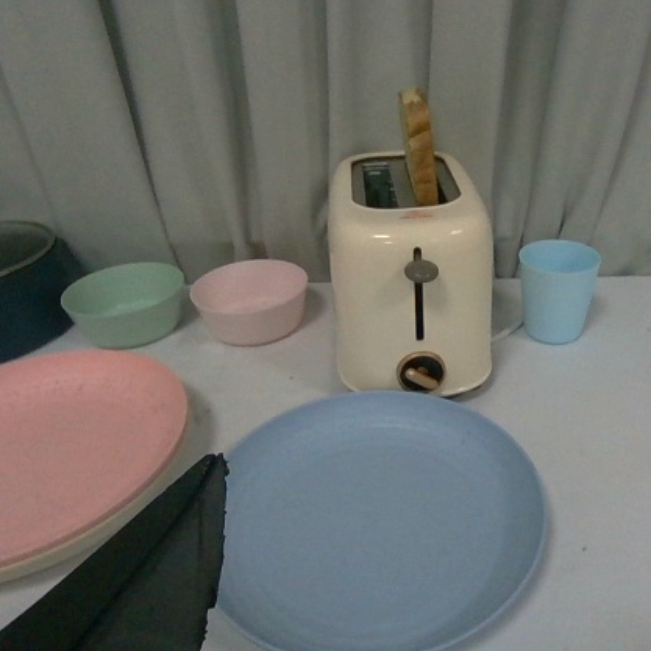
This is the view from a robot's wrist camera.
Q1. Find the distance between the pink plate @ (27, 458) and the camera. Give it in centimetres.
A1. The depth is 47.3 cm.

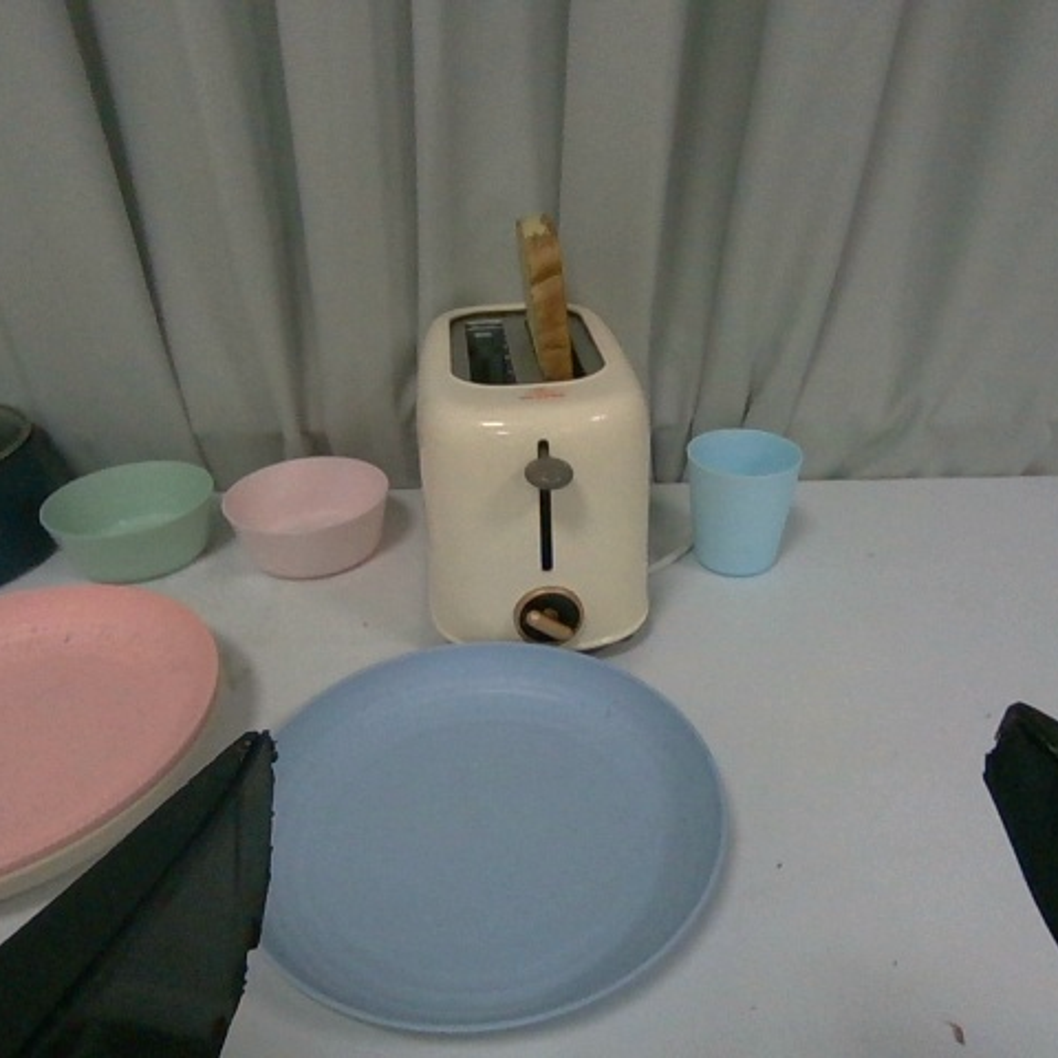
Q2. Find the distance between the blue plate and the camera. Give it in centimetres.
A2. The depth is 42.0 cm.

